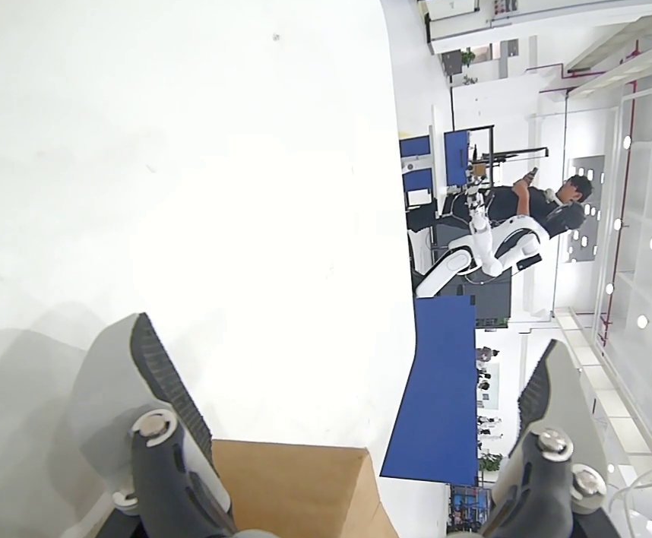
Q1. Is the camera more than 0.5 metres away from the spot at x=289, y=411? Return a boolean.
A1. false

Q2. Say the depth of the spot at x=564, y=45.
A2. Depth: 5.76 metres.

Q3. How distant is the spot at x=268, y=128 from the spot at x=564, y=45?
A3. Close to 7.50 metres.

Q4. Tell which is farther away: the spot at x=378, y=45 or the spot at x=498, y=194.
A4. Probably the spot at x=498, y=194.

